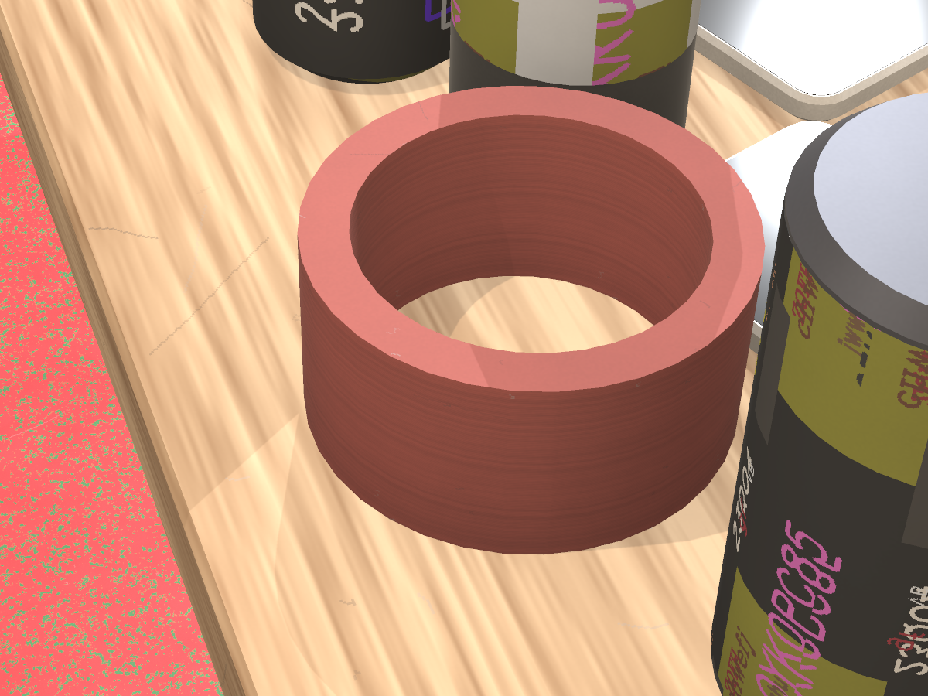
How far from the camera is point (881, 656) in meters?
0.366

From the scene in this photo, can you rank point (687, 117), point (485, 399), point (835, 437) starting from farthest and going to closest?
point (687, 117) → point (485, 399) → point (835, 437)

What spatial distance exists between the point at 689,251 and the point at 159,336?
4.82 inches

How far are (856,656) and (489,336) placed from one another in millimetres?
146

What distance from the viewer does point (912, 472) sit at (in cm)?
33.4

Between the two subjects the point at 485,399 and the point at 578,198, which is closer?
the point at 485,399

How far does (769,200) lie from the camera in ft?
1.679

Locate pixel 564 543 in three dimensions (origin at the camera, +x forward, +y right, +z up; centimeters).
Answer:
(43.8, 2.1, -4.0)

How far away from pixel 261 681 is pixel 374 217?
0.108 metres

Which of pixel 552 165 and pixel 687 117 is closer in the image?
pixel 552 165

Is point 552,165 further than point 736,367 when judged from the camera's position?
Yes

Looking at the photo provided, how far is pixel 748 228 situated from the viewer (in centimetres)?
44.3

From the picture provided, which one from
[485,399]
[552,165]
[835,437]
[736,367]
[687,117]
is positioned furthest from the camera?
[687,117]

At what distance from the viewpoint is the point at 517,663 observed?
1.376 ft

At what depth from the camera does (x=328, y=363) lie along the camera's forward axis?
43.4 cm

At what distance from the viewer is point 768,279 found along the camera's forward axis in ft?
1.611

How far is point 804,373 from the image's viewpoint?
340 mm

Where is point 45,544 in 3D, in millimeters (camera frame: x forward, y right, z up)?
(1551, -307, -144)

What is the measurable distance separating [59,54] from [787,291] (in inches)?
11.08

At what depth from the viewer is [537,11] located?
1.570 feet

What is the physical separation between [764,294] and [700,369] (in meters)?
0.072

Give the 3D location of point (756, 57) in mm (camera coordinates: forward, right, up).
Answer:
(554, 77, 76)

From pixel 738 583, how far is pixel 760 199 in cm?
14.8
